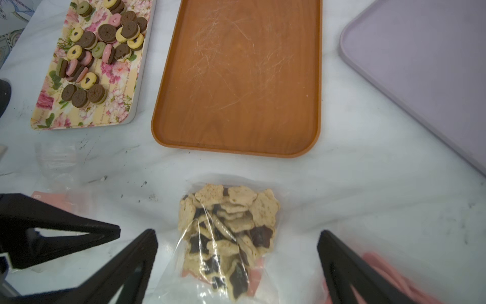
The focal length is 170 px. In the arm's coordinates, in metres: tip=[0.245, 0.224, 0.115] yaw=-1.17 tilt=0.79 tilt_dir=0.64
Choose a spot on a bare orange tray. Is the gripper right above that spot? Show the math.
Bare orange tray: pixel (237, 79)
Where the gripper would land: (256, 226)
Error right in the image ≈ -0.025 m
Error up in the image ≈ 0.175 m
Image right, in the arm's axes = (cos(yaw), sin(yaw)) = (cos(-1.17), sin(-1.17)) = (0.390, -0.921)
Image up, in the arm's axes = (-sin(yaw), cos(yaw)) = (0.921, 0.390)
Move = error right × image right + error up × image up = -0.025 × (0.390, -0.921) + 0.175 × (0.921, 0.390) = (0.151, 0.091) m
Target = tip + move = (0.245, 0.224) + (0.151, 0.091) = (0.396, 0.315) m
Length of the move = √(0.151² + 0.091²) = 0.176 m
Lined up (within 0.02 m)? 0.176 ≥ 0.02, so no
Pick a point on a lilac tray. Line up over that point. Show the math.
Lilac tray: pixel (421, 65)
Where the gripper would land: (256, 226)
Error right in the image ≈ 0.187 m
Error up in the image ≈ 0.156 m
Image right, in the arm's axes = (cos(yaw), sin(yaw)) = (cos(-1.17), sin(-1.17)) = (0.390, -0.921)
Image up, in the arm's axes = (-sin(yaw), cos(yaw)) = (0.921, 0.390)
Move = error right × image right + error up × image up = 0.187 × (0.390, -0.921) + 0.156 × (0.921, 0.390) = (0.217, -0.111) m
Target = tip + move = (0.245, 0.224) + (0.217, -0.111) = (0.462, 0.113) m
Length of the move = √(0.217² + (-0.111)²) = 0.244 m
Lined up before the move (within 0.02 m)? 0.244 ≥ 0.02, so no
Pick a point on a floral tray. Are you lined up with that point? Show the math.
Floral tray: pixel (121, 79)
Where the gripper would land: (256, 226)
Error right in the image ≈ -0.230 m
Error up in the image ≈ 0.207 m
Image right, in the arm's axes = (cos(yaw), sin(yaw)) = (cos(-1.17), sin(-1.17)) = (0.390, -0.921)
Image up, in the arm's axes = (-sin(yaw), cos(yaw)) = (0.921, 0.390)
Move = error right × image right + error up × image up = -0.230 × (0.390, -0.921) + 0.207 × (0.921, 0.390) = (0.101, 0.293) m
Target = tip + move = (0.245, 0.224) + (0.101, 0.293) = (0.346, 0.517) m
Length of the move = √(0.101² + 0.293²) = 0.310 m
Lined up (within 0.02 m)? 0.310 ≥ 0.02, so no
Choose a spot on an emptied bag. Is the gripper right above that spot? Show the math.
Emptied bag: pixel (55, 158)
Where the gripper would land: (256, 226)
Error right in the image ≈ -0.338 m
Error up in the image ≈ 0.084 m
Image right, in the arm's axes = (cos(yaw), sin(yaw)) = (cos(-1.17), sin(-1.17)) = (0.390, -0.921)
Image up, in the arm's axes = (-sin(yaw), cos(yaw)) = (0.921, 0.390)
Move = error right × image right + error up × image up = -0.338 × (0.390, -0.921) + 0.084 × (0.921, 0.390) = (-0.054, 0.344) m
Target = tip + move = (0.245, 0.224) + (-0.054, 0.344) = (0.191, 0.568) m
Length of the move = √((-0.054)² + 0.344²) = 0.348 m
Lined up (within 0.02 m)? 0.348 ≥ 0.02, so no
